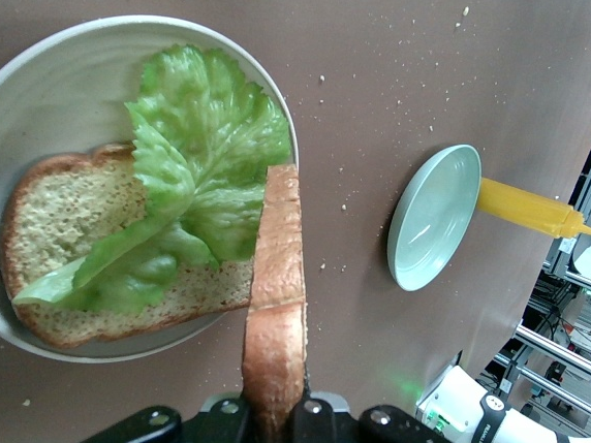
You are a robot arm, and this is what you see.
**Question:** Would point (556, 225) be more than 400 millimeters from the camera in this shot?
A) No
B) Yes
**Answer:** B)

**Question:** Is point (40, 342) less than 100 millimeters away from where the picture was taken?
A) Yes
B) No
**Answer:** B)

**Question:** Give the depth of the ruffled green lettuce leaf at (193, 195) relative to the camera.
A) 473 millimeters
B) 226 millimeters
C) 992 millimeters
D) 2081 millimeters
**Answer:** B)

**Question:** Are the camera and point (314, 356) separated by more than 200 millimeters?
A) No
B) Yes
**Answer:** B)

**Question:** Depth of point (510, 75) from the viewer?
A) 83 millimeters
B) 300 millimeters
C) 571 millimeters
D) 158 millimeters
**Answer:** C)

